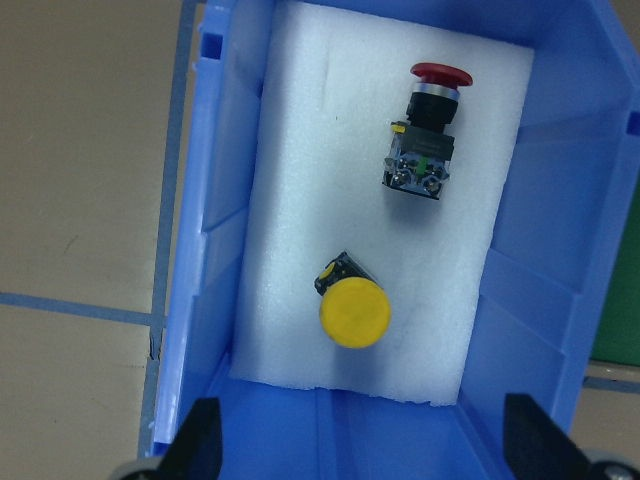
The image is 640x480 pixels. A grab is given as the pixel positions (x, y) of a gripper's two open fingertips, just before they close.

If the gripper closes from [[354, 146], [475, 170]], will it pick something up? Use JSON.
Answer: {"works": true}

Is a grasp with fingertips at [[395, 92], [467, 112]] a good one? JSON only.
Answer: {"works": true}

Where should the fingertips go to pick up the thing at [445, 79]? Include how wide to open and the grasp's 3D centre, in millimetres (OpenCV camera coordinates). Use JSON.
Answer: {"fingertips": [[371, 123], [462, 144]], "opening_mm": 61, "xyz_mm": [61, -69, 299]}

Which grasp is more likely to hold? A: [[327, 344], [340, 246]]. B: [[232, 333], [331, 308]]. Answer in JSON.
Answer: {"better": "A", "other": "finger_hits_object"}

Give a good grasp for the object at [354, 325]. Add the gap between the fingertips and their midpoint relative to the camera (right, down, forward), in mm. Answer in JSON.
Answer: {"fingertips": [[302, 314], [398, 282]], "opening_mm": 60, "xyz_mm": [16, 33, 274]}

